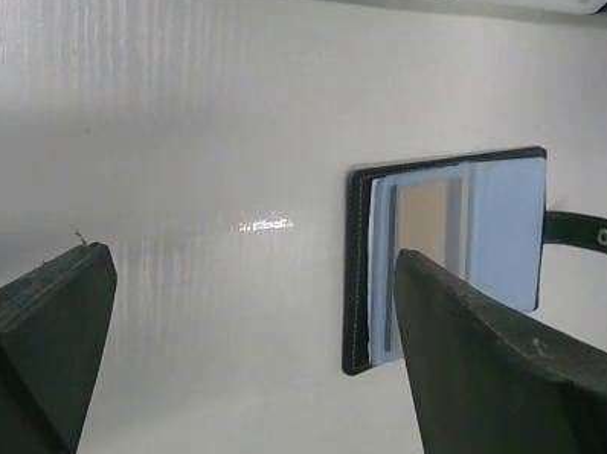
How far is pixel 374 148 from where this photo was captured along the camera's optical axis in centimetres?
28.8

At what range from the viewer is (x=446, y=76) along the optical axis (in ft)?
1.01

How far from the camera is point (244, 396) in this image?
10.66 inches

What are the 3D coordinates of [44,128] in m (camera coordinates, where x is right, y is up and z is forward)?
(-0.088, 0.033, 0.196)

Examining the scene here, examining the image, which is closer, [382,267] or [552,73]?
[382,267]

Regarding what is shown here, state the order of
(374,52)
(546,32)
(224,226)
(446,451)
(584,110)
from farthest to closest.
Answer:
(584,110) > (546,32) > (374,52) > (224,226) > (446,451)

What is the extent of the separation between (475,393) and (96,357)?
0.281ft

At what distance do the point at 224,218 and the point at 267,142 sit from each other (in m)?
0.04

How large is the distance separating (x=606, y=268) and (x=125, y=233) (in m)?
0.36

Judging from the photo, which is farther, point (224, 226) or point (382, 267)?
point (382, 267)

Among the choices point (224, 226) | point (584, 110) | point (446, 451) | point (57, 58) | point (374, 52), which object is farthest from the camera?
point (584, 110)

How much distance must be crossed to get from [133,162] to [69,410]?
0.12 metres

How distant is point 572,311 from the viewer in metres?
0.43

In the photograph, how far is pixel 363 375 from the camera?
1.034 feet

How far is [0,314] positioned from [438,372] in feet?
0.25

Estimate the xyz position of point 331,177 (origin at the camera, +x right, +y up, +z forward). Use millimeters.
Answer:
(13, 23, 276)

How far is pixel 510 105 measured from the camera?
0.34 metres

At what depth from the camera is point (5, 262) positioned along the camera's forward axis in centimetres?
19.7

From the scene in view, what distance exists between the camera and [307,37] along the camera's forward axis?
253mm

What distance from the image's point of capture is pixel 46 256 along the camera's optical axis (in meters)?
0.20

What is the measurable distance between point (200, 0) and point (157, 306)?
0.12 m

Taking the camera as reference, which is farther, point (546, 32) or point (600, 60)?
point (600, 60)

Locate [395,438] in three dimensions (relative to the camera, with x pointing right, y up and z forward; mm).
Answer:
(51, -116, 340)
